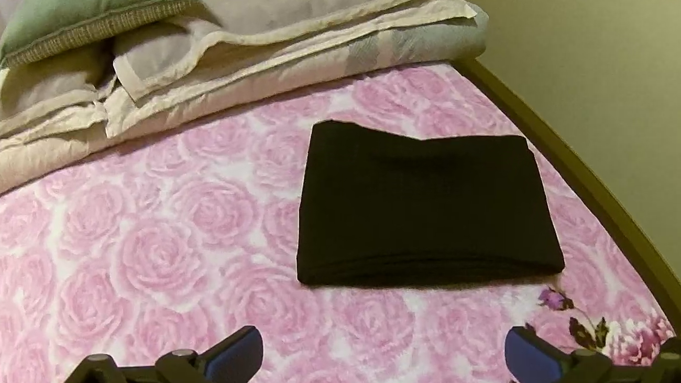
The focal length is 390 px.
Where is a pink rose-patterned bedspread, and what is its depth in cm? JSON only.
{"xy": [146, 258], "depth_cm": 43.9}
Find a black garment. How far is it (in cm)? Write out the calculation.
Pixel: (426, 208)
Opposite edges: (300, 203), (547, 203)
Apparent size = 547 - 300 = 247 px
Physical size ≈ 34.1 cm
Depth = focal length × physical size / apparent size = 390 × 34.1 / 247 = 53.8 cm
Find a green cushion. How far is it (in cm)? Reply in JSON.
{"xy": [94, 1], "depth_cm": 38.2}
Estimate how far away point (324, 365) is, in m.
0.410
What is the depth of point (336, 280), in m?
0.463
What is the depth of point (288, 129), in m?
0.601
